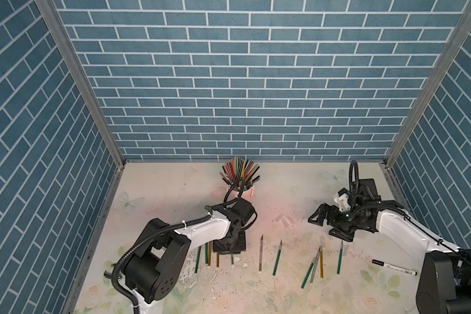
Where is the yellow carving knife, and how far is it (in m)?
(322, 253), 0.957 m
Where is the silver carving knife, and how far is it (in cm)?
(313, 272), 91.6 cm
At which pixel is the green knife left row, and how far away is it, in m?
(281, 243), 0.983 m
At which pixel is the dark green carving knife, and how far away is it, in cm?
(308, 272), 91.5 cm
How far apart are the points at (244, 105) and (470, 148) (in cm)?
73.0
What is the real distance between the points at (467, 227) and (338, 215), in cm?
39.5
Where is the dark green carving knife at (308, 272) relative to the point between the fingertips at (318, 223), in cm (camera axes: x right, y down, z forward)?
-3.5, 15.8, -0.6
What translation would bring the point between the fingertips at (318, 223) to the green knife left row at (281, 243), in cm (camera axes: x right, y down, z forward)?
-11.5, 7.9, 6.2
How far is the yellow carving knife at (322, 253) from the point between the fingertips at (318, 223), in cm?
11.5
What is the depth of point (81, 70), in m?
0.931
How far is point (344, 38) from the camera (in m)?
0.877
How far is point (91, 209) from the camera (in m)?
1.058
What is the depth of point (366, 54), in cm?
91.6
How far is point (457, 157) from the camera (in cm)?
88.1
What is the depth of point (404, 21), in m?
0.843
